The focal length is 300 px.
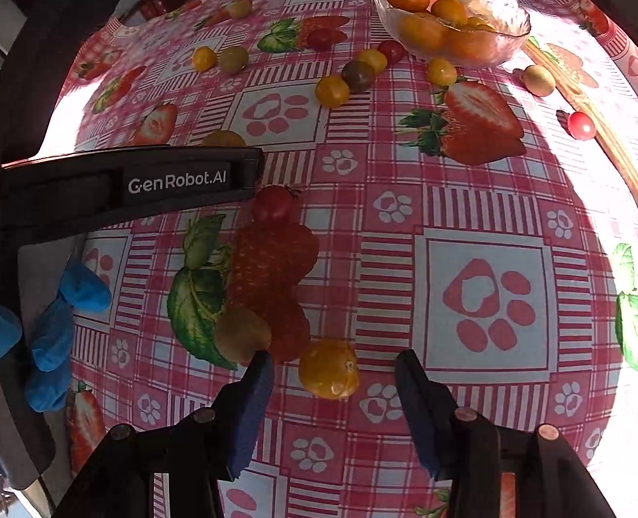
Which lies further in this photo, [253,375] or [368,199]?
[368,199]

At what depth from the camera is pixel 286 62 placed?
0.677ft

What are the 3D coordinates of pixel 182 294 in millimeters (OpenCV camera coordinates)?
(-77, 19, 153)

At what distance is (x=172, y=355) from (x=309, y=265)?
0.296ft

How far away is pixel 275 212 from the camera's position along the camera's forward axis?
0.463ft

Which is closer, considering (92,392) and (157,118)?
(92,392)

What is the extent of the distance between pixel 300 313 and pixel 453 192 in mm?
100

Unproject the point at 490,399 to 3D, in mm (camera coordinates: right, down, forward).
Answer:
(77, 62, 107)

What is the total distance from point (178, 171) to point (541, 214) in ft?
0.561

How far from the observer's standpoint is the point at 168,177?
79mm

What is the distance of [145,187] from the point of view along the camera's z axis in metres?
0.074

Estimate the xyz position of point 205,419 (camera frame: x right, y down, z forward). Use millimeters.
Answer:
(-31, 42, 67)

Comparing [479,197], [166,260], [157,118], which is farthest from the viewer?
[157,118]

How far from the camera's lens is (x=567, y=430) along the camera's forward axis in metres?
0.090

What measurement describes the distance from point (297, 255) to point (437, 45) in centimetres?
18.1

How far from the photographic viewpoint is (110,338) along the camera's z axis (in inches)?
6.12

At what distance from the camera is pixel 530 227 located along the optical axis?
0.419 ft

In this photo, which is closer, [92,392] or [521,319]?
[521,319]

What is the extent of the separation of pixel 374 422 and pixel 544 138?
0.663 ft

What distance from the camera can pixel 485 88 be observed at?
0.540ft

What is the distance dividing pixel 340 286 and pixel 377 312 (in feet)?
0.069

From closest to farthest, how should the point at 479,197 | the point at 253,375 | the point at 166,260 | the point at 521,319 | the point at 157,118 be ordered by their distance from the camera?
the point at 253,375 < the point at 521,319 < the point at 479,197 < the point at 166,260 < the point at 157,118

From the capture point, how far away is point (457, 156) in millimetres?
149
